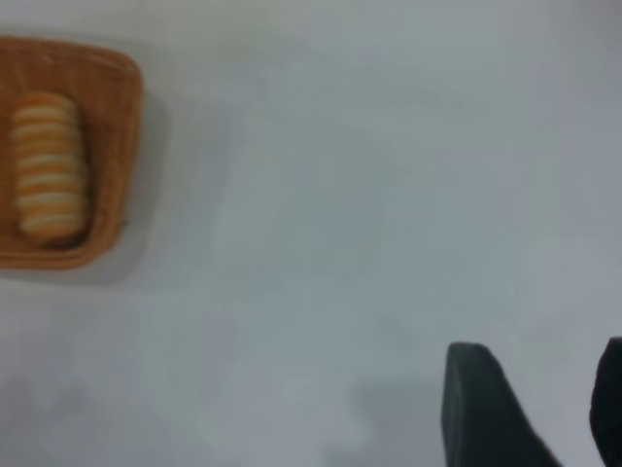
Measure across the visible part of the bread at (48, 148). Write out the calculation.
Physical size ~ 14.9 cm
Opposite edges: (44, 92), (55, 245)
Apparent size = sqrt((55 - 44)**2 + (245 - 92)**2) = 153 px
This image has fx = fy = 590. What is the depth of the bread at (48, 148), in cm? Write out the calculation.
Distance from the camera = focal length * physical size / apparent size = 590 * 14.9 / 153 = 57.5 cm
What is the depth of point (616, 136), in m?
0.600
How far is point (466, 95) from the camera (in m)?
0.612
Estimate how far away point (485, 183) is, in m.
0.591
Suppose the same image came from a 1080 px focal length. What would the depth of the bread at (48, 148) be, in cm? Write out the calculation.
Distance from the camera = focal length * physical size / apparent size = 1080 * 14.9 / 153 = 105.2 cm
